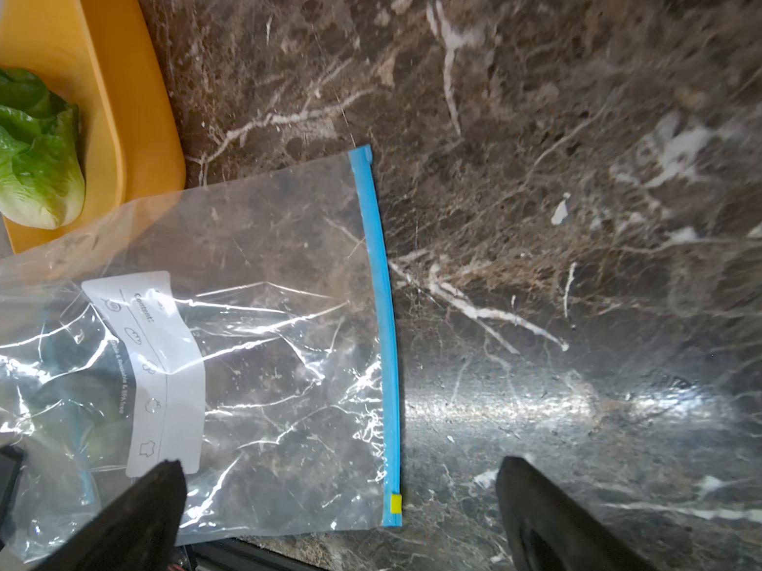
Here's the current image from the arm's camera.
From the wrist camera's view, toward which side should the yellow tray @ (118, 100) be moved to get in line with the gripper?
Right
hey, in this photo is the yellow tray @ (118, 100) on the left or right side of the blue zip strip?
Left
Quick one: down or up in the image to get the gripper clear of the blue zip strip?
Down
